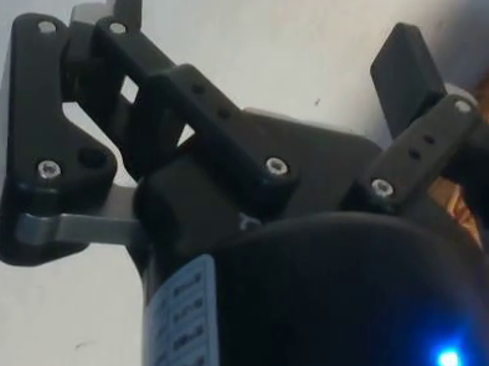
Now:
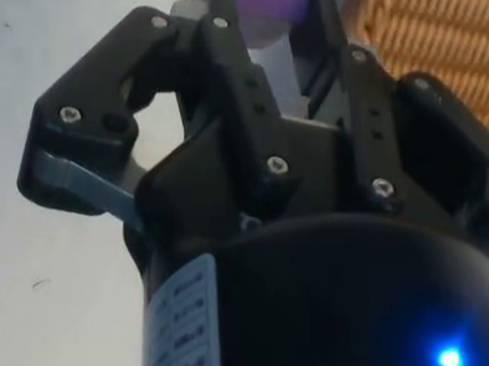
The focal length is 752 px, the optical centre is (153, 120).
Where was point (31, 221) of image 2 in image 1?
[87, 280]
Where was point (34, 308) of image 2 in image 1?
[73, 364]
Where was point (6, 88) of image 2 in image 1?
hidden
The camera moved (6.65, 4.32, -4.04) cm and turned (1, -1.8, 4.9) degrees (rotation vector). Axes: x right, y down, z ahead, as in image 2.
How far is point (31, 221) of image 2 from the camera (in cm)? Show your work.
Match in image 1: (87, 280)
Lens distortion: small
Corrected for the turn = (87, 280) rotated by (-1, 1.8, -4.9) degrees = (125, 297)
Parallax in x = 125 - 31 = 94 px
Pixels from centre = 125 - 153 = -28 px
Depth = (focal length * move right - pixels from centre * move ahead) / parallax = (752 * 6.65 - (-28) * (-4.04)) / 94 = (5000.8 - 113.12) / 94 = 4887.68 / 94 = 52.0 cm
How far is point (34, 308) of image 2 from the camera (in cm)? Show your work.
Match in image 1: (73, 364)
Lens distortion: small
Corrected for the turn = (73, 364) rotated by (-1, 1.8, -4.9) degrees = (118, 383)
Parallax in x = 118 - 34 = 84 px
Pixels from centre = 118 - 153 = -35 px
Depth = (focal length * move right - pixels from centre * move ahead) / parallax = (752 * 6.65 - (-35) * (-4.04)) / 84 = (5000.8 - 141.4) / 84 = 4859.4 / 84 = 57.8 cm
